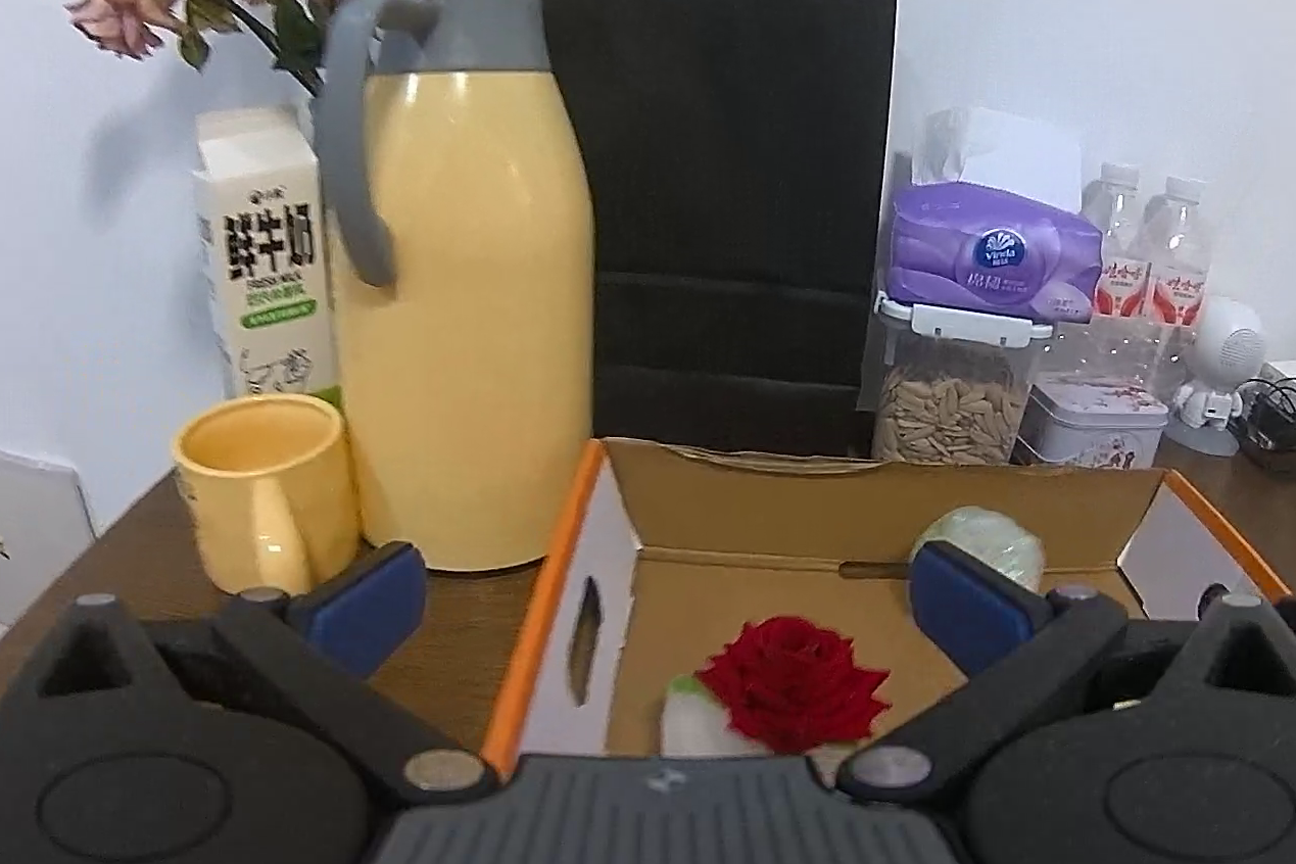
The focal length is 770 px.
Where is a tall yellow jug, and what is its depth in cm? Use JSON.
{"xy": [457, 195], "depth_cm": 32.5}
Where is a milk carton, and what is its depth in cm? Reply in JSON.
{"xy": [257, 168], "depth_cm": 40.5}
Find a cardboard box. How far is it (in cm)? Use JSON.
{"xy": [677, 545], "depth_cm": 40.7}
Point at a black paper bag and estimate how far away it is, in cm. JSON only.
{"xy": [728, 94], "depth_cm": 44.7}
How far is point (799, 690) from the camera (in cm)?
22.6
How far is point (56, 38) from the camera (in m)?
0.53
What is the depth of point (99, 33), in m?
0.31
